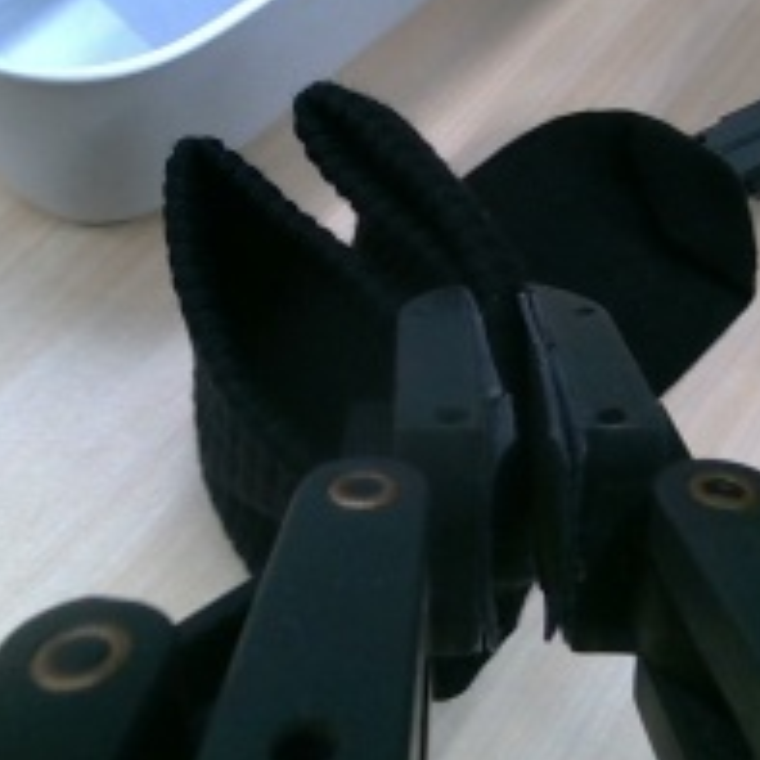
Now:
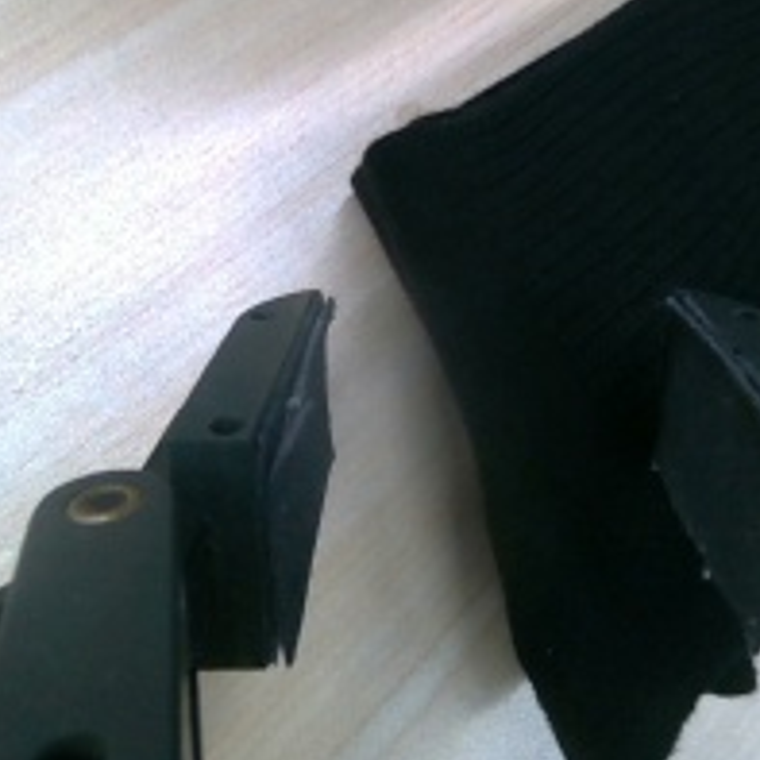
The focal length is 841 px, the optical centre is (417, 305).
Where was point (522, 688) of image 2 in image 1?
hidden
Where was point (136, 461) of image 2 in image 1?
hidden
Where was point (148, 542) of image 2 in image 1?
on the gripper
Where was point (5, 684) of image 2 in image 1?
on the gripper
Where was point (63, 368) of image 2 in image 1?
[46, 569]
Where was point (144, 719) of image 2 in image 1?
on the gripper
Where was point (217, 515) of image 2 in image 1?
on the gripper
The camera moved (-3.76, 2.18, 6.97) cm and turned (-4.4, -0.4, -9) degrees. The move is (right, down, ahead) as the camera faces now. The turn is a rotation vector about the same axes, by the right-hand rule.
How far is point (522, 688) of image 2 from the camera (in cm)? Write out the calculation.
Match in image 1: hidden, so can't triangulate
Depth ≈ 13.1 cm
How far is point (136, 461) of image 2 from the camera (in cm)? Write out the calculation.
Match in image 1: hidden, so can't triangulate
Depth ≈ 12.1 cm
